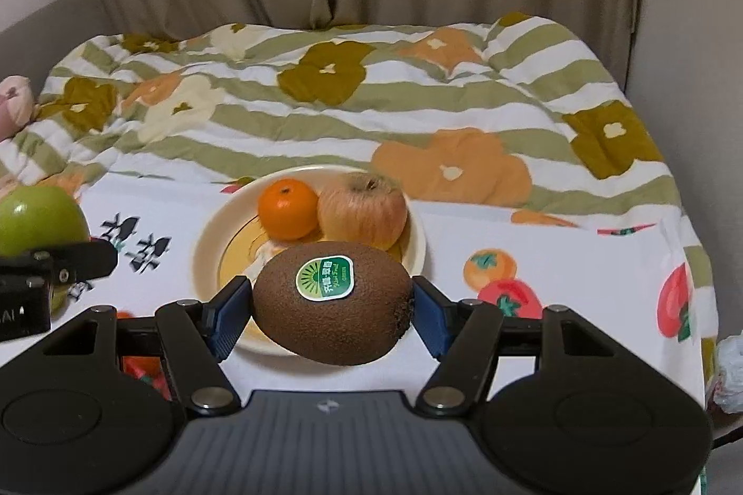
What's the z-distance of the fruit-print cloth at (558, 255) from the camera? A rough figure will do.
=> The estimated depth of the fruit-print cloth at (558, 255) from the camera is 30 centimetres.
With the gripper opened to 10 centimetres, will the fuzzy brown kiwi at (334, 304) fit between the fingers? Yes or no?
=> Yes.
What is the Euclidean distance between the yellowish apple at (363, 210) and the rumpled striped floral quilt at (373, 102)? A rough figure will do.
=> In the real scene, the yellowish apple at (363, 210) and the rumpled striped floral quilt at (373, 102) are separated by 58 centimetres, point to point.
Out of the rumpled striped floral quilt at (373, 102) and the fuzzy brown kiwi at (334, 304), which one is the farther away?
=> Of the rumpled striped floral quilt at (373, 102) and the fuzzy brown kiwi at (334, 304), the more distant from the viewpoint is the rumpled striped floral quilt.
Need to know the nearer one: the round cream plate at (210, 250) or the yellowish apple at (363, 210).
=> Checking the round cream plate at (210, 250) against the yellowish apple at (363, 210), the one with less depth is the yellowish apple.
